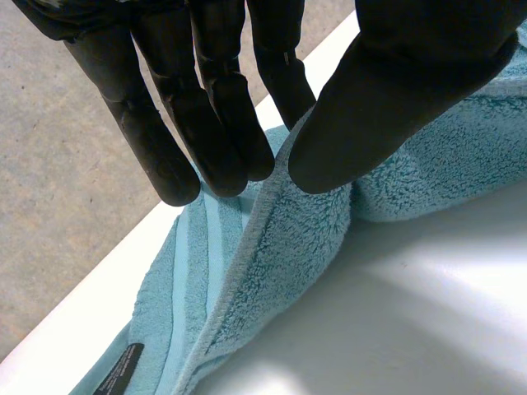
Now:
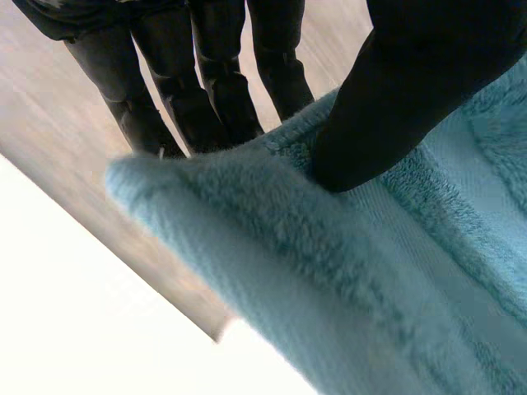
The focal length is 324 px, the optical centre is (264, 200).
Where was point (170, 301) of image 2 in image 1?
out of view
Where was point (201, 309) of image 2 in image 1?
out of view
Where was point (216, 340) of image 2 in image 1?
out of view
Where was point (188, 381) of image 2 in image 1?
out of view
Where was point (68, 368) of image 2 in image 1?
out of view
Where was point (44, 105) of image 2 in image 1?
out of view
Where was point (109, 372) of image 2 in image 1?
out of view
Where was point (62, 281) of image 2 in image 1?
out of view
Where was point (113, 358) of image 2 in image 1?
out of view
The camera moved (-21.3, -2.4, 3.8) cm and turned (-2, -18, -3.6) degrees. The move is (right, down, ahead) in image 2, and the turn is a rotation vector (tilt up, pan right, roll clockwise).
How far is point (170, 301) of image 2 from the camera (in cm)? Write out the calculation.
Same point in image 1: out of view, so can't triangulate
Depth by eye ~ 66.9 cm
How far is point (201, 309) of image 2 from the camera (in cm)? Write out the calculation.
Same point in image 1: out of view, so can't triangulate
Depth by eye ~ 68.9 cm
